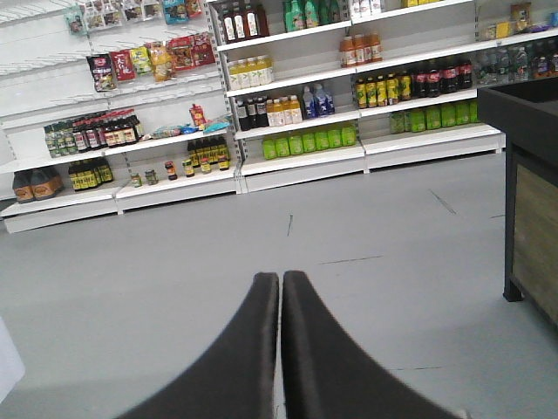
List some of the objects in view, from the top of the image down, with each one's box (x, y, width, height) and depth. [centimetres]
1. white shelf: [217, 21, 134, 31], 276.5 cm
2. snack bag: [87, 54, 29, 39], 312.9 cm
3. white shelf: [227, 67, 129, 31], 288.8 cm
4. white shelf: [360, 88, 117, 30], 292.3 cm
5. green jar: [456, 100, 14, 26], 303.8 cm
6. green jar: [441, 103, 15, 24], 305.3 cm
7. white shelf: [235, 106, 125, 34], 296.1 cm
8. green jar: [426, 106, 15, 24], 307.7 cm
9. green jar: [411, 108, 14, 25], 309.5 cm
10. green jar: [341, 126, 16, 21], 311.8 cm
11. green jar: [327, 128, 15, 20], 312.3 cm
12. green jar: [315, 131, 14, 20], 313.0 cm
13. green jar: [302, 133, 14, 20], 315.1 cm
14. green jar: [289, 134, 15, 21], 315.2 cm
15. green jar: [275, 137, 15, 20], 315.1 cm
16. green jar: [262, 139, 15, 21], 316.9 cm
17. white shelf: [241, 144, 123, 32], 317.1 cm

